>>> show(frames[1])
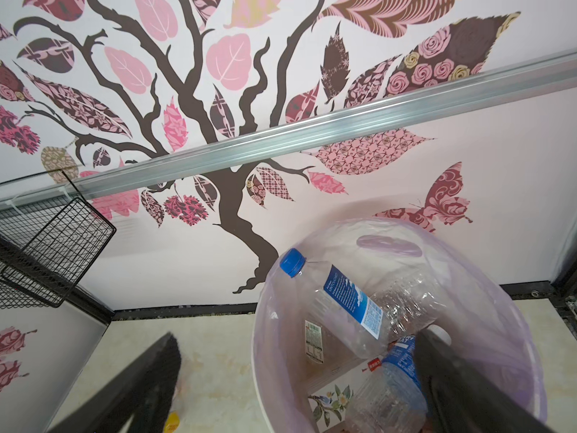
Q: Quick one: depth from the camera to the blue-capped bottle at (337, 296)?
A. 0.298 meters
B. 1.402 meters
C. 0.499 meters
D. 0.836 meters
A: A
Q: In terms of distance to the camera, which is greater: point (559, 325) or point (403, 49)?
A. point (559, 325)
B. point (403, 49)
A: A
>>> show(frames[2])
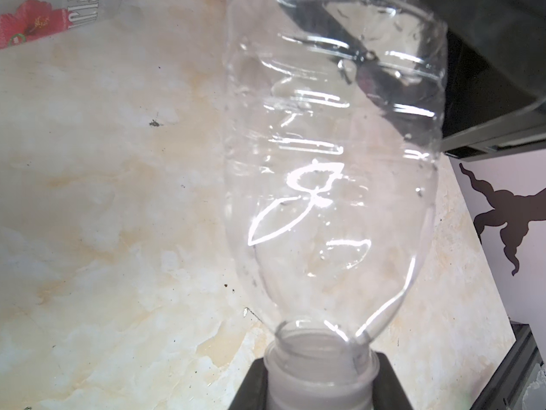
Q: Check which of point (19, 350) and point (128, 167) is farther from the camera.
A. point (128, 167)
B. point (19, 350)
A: A
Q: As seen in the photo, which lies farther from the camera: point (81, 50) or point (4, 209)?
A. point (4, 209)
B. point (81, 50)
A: B
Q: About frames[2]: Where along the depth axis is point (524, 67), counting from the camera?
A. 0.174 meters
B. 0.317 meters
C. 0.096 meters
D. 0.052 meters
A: D
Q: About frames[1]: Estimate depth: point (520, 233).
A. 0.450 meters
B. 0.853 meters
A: A
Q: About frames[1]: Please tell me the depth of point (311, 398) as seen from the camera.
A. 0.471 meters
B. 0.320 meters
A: B
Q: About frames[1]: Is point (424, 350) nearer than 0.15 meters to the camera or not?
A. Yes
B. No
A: A
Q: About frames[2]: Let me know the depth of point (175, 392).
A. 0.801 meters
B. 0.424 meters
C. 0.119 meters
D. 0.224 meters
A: D
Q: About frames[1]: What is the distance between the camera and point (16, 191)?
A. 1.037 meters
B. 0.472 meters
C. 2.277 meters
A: B
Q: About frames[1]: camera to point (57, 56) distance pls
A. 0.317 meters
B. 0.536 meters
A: A
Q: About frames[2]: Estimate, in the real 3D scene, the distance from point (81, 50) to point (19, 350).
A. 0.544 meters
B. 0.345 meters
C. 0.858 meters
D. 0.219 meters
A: D
